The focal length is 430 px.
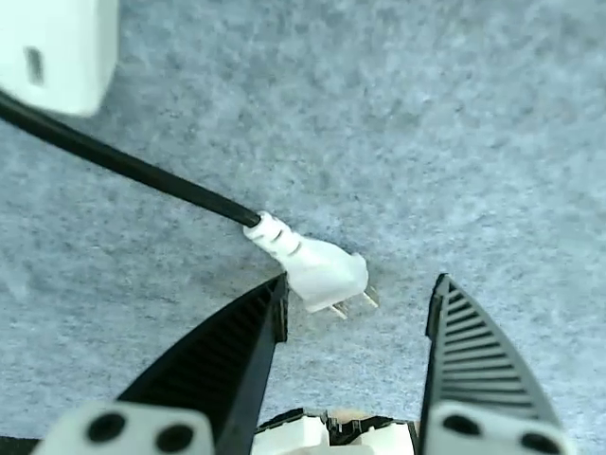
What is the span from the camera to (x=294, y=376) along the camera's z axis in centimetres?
20.9

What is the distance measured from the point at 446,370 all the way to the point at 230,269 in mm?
77

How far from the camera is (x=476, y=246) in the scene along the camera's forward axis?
13.4 centimetres

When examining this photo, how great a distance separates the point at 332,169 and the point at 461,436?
6.6 centimetres

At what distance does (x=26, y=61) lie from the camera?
0.066 metres

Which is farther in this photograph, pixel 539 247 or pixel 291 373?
pixel 291 373

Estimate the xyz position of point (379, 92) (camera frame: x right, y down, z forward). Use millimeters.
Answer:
(17, -30, 93)

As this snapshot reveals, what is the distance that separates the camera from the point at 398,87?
93mm

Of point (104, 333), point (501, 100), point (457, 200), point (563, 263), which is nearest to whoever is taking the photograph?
point (501, 100)

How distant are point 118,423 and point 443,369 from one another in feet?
0.205

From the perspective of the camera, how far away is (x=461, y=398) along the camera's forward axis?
0.081 m

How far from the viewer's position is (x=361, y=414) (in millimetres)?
249

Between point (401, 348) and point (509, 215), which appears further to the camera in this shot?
point (401, 348)

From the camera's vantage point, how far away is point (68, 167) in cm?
10.8

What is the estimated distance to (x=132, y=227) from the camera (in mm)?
125

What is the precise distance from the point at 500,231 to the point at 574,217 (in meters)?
0.020

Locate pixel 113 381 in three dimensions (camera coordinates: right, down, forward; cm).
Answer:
(-9.3, 7.5, 21.0)

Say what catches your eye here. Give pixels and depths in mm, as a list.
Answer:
- white slotted block [57,48]: 65 mm
- white two-prong plug [317,270]: 131 mm
